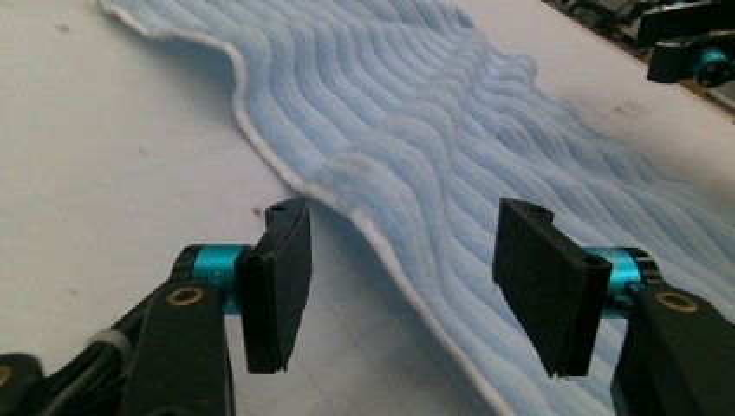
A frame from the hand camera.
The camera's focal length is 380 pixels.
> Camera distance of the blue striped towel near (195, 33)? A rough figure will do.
~205 millimetres
